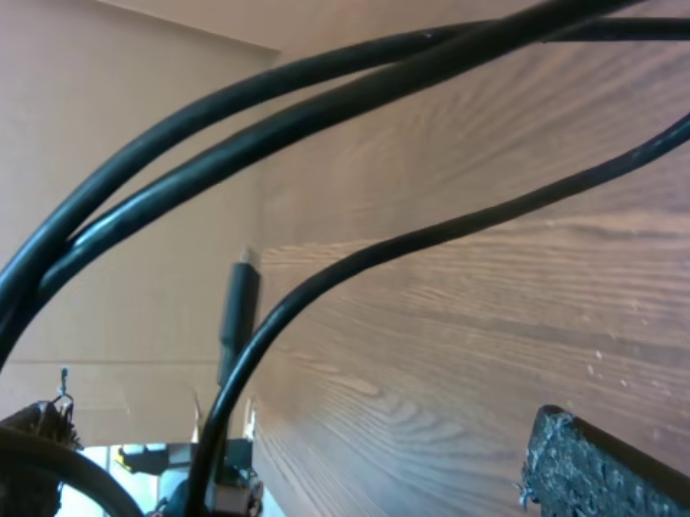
> Which is at a greater distance from the camera, the point at column 189, row 299 or the point at column 574, row 214? Format: JSON
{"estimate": "point at column 189, row 299"}
> What depth would a depth sensor at the camera report for the point at column 605, row 254 in centimetres? Format: JSON
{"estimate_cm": 29.0}
> Is the point at column 431, row 135 nearer to the point the photo was taken from than the point at column 245, row 210? Format: JSON
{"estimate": true}
> Is the point at column 7, row 464 further away from the camera than the point at column 273, row 272? Format: JSON
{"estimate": false}
> Not the pixel distance, the real one: how far is the point at column 273, row 272 from the point at column 605, row 254 in centimetres? Format: JSON
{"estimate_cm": 62.3}
> Not the pixel distance, the real one: how far is the point at column 7, row 464 from the point at column 574, row 214 in centimetres? Format: JSON
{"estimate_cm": 31.9}
> Next, the distance between the point at column 189, row 299 and the point at column 245, row 210. [centimetres] Format: JSON
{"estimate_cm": 20.5}
